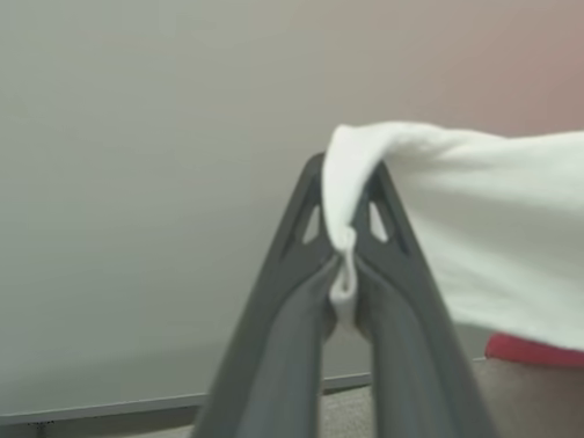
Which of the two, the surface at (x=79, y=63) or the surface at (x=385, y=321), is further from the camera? surface at (x=79, y=63)
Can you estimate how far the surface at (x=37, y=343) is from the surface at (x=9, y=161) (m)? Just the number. 0.200
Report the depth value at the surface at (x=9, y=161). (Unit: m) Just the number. 0.390
